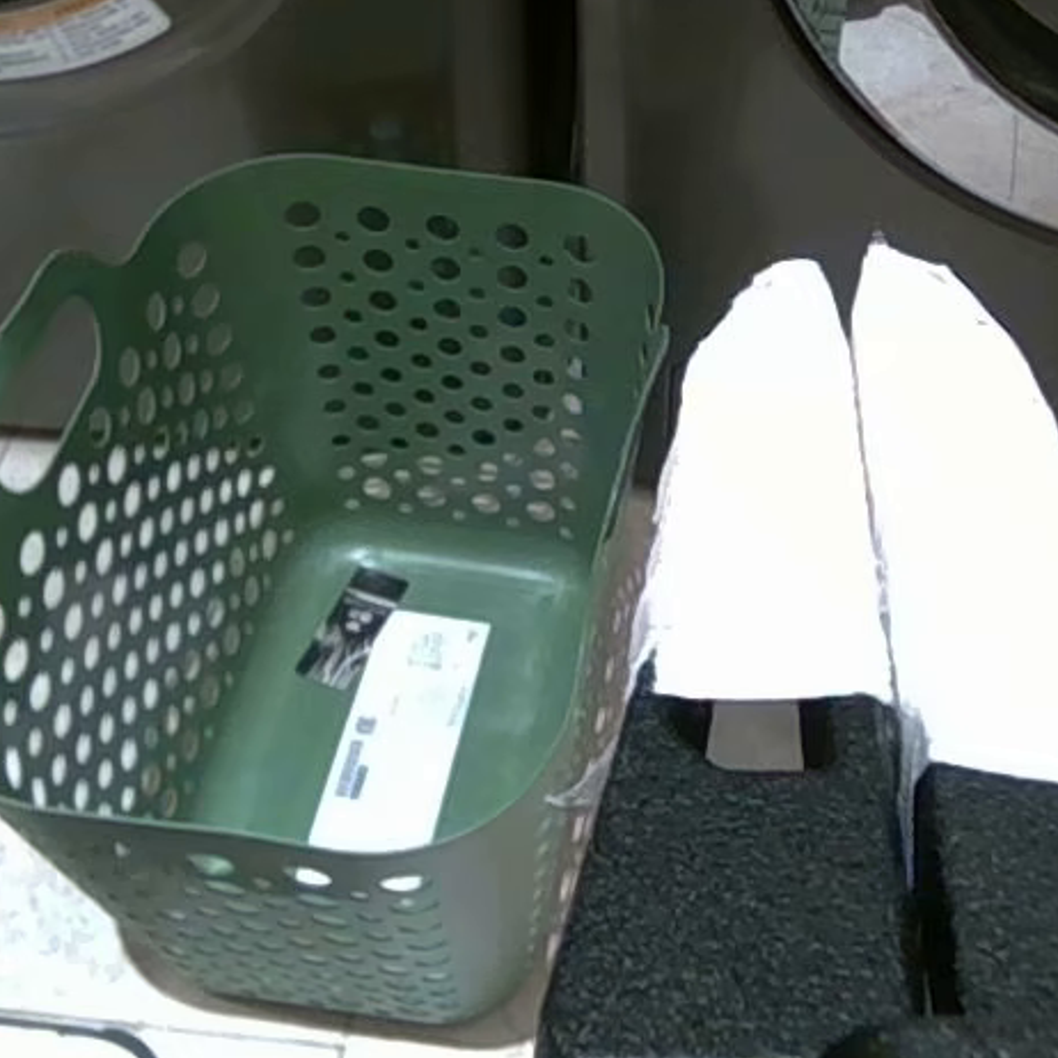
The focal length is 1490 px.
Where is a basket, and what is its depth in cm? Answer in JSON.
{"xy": [305, 569], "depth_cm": 97.4}
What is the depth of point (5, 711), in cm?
65.5
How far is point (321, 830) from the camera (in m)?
0.864
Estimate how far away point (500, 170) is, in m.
0.883
